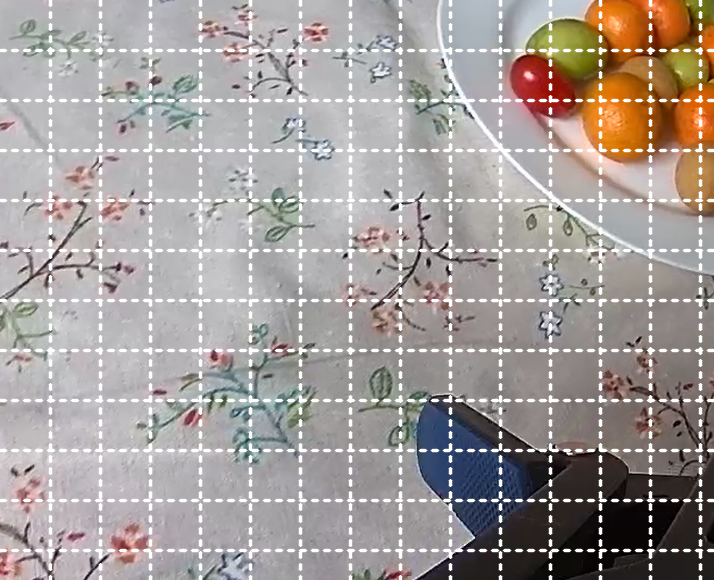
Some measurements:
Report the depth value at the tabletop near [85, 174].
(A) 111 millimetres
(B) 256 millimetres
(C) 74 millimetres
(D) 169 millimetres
B
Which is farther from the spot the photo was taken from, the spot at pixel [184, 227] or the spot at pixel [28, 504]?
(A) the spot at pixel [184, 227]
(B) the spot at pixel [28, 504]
A
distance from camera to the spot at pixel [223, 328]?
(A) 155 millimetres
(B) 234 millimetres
B
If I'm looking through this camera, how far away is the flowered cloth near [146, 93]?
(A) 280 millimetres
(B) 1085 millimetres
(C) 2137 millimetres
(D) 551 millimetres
A
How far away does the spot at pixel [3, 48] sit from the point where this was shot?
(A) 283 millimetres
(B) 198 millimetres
A
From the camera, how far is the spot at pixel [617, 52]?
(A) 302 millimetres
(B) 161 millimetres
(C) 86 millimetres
A
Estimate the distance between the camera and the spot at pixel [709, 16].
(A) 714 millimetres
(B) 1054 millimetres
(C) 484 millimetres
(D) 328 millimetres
D
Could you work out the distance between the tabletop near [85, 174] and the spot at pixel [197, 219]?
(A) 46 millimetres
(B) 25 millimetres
A
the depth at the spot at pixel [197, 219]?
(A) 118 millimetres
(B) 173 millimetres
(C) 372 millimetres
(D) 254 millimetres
D
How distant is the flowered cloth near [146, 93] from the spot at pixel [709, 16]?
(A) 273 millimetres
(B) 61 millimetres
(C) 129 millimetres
A
